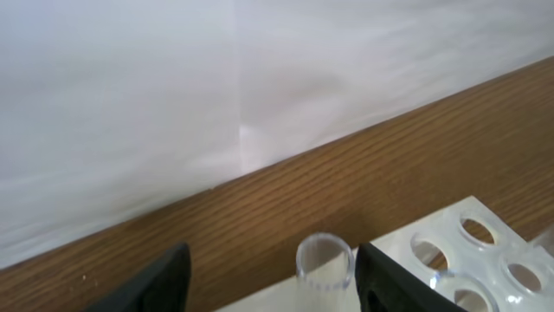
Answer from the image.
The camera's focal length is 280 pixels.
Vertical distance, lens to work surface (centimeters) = 21
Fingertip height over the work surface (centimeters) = 12
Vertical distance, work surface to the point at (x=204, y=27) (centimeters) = 15
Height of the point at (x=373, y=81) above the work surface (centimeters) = 6
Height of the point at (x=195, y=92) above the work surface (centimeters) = 10
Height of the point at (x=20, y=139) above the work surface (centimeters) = 10
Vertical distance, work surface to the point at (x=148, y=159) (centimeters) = 6
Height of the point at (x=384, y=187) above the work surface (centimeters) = 0
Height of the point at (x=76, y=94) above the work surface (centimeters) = 12
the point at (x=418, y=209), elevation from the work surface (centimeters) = 0
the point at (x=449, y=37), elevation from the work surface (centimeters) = 9
